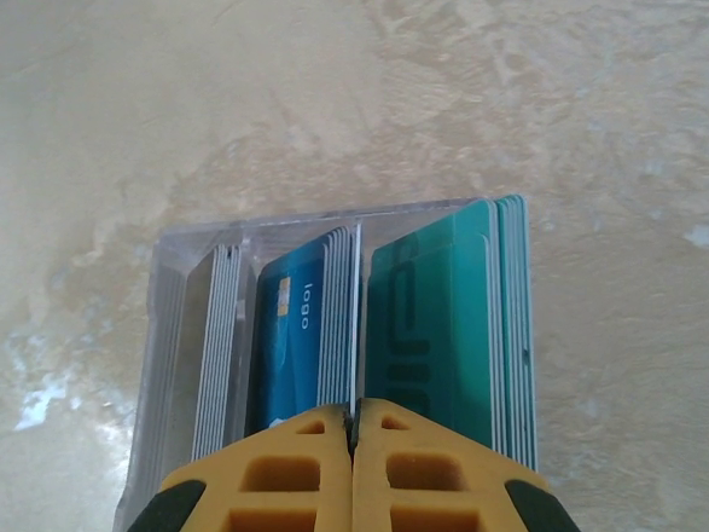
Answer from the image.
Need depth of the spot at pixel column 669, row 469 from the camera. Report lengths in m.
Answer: approx. 0.145 metres
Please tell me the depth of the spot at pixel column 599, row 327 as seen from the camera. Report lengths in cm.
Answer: approx. 15.7 centimetres
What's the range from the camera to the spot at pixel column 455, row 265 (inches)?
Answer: approx. 4.1 inches
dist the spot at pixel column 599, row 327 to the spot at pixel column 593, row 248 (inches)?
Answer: approx. 1.1 inches
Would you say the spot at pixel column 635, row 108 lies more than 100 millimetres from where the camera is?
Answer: yes
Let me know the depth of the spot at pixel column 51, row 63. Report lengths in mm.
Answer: approx. 235 millimetres
